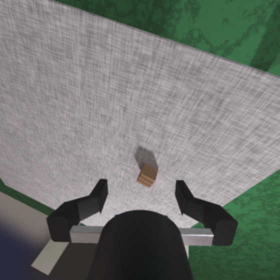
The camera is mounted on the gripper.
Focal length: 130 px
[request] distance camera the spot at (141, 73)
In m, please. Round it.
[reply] It's roughly 0.19 m from the lens.
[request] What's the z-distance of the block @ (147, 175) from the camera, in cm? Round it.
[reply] Close to 26 cm.
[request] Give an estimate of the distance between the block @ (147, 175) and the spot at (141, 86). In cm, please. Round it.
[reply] 17 cm
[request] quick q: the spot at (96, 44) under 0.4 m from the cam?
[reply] yes
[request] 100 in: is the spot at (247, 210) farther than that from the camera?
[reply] no
